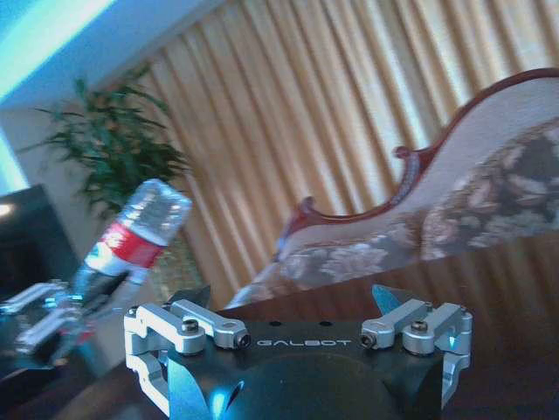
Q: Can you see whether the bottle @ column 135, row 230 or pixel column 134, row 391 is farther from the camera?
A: Pixel column 134, row 391
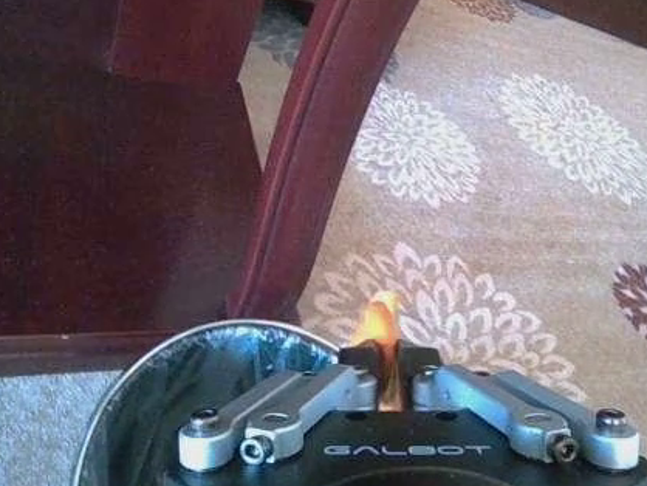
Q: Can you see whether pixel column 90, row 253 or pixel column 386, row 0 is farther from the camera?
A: Pixel column 90, row 253
